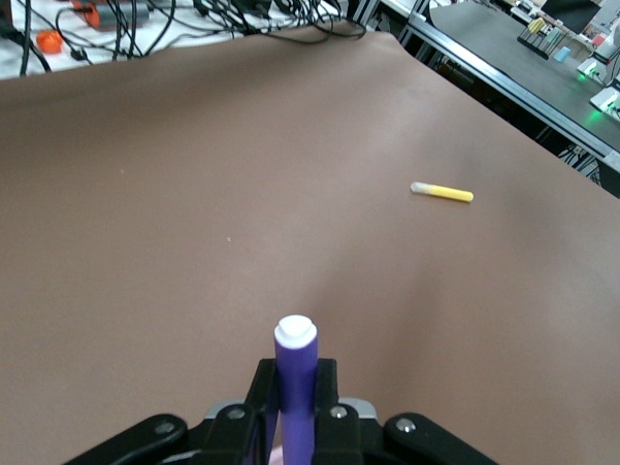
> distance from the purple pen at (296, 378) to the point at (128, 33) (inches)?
They're about 24.8 inches apart.
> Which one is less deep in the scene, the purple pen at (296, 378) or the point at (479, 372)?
I'd say the purple pen at (296, 378).
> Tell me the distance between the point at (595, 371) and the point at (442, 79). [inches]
Around 36.5 inches, point to point.
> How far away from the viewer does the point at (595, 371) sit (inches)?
The depth is 21.0 inches.
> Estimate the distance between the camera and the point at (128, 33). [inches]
23.5 inches from the camera.
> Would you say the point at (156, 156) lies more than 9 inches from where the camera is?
yep
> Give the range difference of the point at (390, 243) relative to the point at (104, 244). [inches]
The point at (390, 243) sits 6.9 inches further back.
